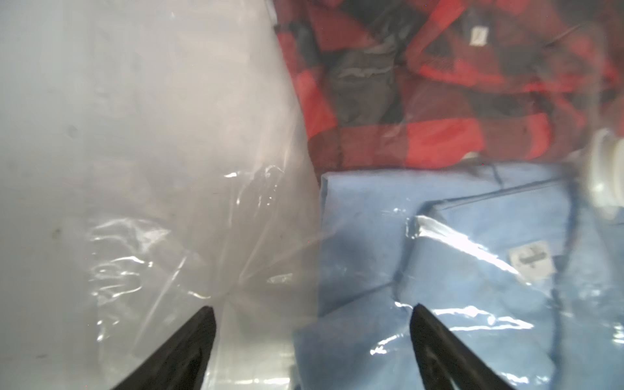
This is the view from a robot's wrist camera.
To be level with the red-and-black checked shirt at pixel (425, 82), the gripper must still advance 6.6 cm.
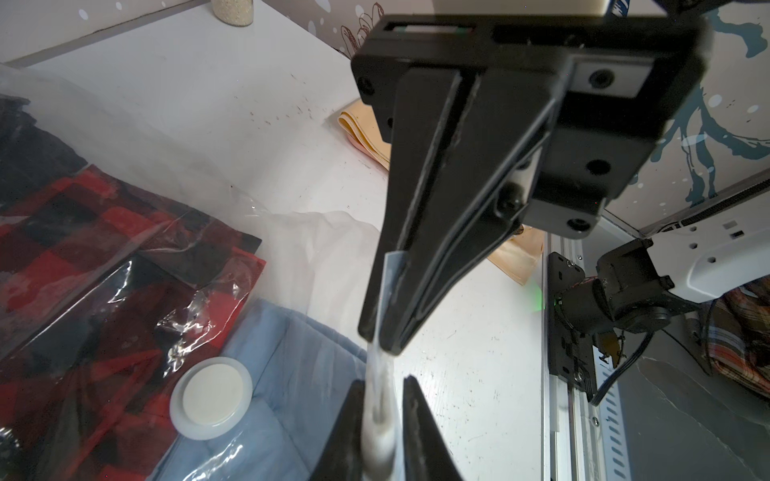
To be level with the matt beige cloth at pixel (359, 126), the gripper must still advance 37.7 cm.
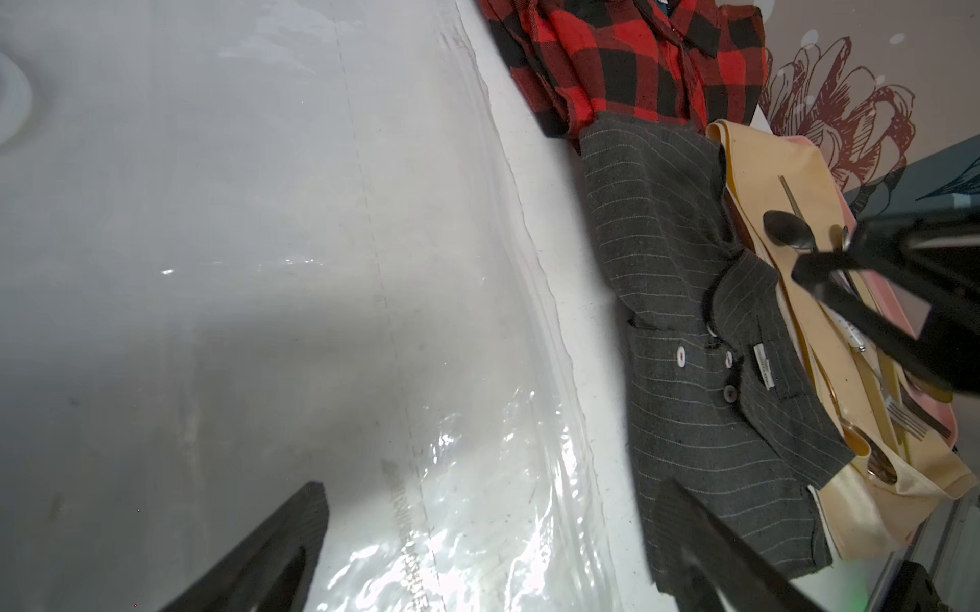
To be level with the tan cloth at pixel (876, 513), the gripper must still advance 11.9 cm.
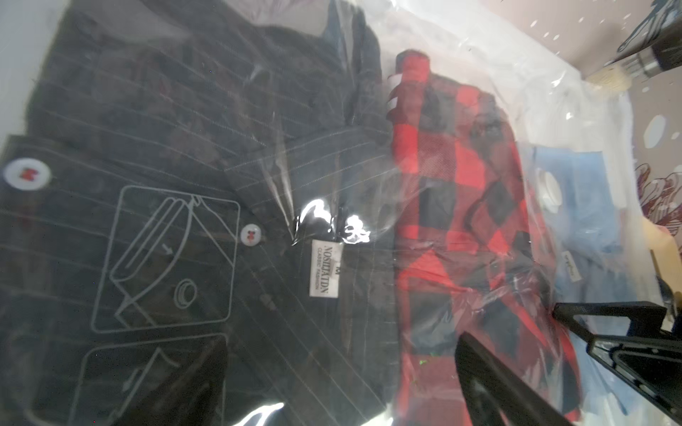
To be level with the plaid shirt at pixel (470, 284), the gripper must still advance 8.0 cm.
